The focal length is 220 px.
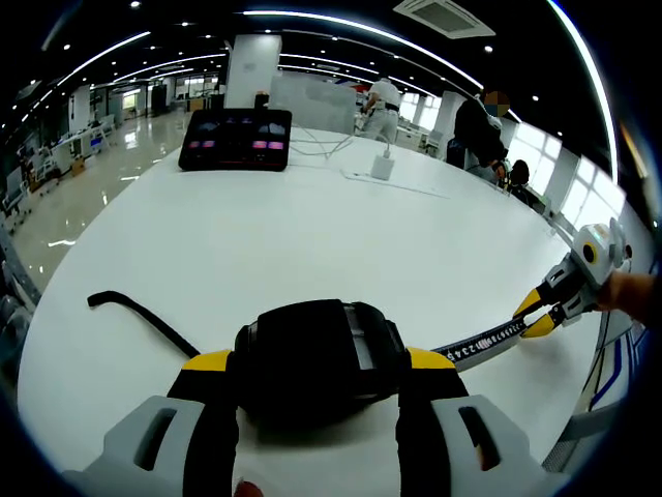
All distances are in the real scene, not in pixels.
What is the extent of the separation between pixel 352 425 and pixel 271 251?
18.0cm

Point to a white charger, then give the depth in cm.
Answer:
[382,166], 45.0 cm

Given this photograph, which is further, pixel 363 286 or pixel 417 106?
pixel 417 106

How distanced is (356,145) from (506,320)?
2.448 feet

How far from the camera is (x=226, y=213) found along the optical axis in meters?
0.265

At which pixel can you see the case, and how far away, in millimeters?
(318,348), 71 millimeters

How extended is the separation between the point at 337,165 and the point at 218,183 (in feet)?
0.945

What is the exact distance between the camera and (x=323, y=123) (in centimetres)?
92.8

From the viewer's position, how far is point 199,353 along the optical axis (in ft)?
0.389

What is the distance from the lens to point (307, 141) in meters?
0.664

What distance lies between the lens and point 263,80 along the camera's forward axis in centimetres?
297.1

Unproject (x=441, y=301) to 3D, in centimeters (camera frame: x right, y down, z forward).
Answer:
(12.9, 5.6, 21.3)

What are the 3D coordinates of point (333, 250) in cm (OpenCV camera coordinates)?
(1.0, -0.2, 24.8)

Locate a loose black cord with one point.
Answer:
[158, 324]

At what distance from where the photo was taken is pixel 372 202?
0.371 m

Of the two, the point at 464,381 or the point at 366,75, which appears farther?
the point at 366,75

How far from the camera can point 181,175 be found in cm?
34.0

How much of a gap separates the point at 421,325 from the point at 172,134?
15.955 feet

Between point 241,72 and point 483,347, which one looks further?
point 241,72

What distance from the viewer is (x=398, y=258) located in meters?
0.260
